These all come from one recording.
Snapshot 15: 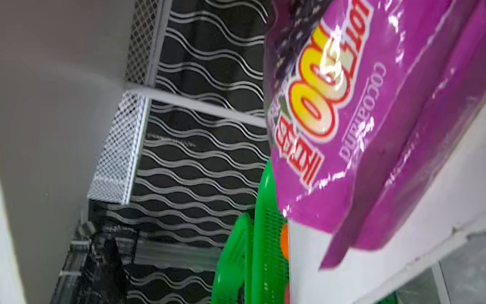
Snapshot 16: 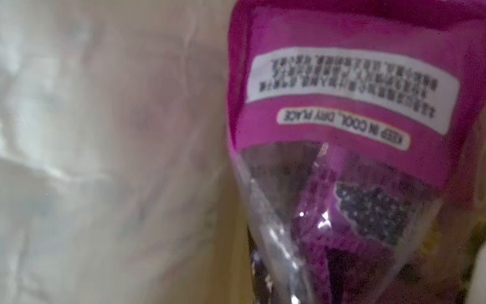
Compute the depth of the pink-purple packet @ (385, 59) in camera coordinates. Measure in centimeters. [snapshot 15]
11.7 cm
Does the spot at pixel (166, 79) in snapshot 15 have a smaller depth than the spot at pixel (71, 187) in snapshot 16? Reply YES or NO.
NO
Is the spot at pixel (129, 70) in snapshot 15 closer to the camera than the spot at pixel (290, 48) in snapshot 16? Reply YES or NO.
NO
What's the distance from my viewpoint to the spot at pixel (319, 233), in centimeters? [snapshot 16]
7.7 cm
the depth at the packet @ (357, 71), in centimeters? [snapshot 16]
8.0 cm
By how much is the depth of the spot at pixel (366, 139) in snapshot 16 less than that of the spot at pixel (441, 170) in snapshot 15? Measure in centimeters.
8.0 cm
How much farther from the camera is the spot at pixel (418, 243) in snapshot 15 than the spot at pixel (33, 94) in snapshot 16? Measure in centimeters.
8.1 cm
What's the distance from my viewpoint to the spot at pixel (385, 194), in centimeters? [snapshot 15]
15.0 cm
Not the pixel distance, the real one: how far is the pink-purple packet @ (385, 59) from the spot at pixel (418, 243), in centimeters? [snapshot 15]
9.3 cm
